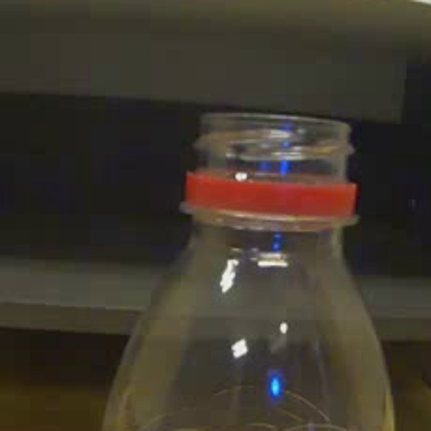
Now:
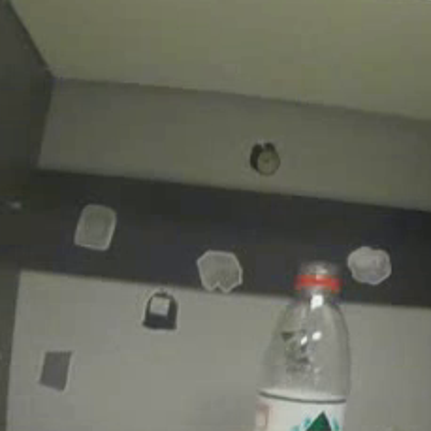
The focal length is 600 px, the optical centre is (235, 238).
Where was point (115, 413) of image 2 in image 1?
out of view
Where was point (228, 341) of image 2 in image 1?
out of view
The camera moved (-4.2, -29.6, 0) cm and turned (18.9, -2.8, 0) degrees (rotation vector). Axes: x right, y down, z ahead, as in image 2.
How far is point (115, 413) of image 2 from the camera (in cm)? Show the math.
Match in image 1: out of view, so can't triangulate
Depth by eye: about 57.8 cm
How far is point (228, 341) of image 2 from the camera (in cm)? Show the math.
Match in image 1: out of view, so can't triangulate
Depth by eye: about 59.7 cm
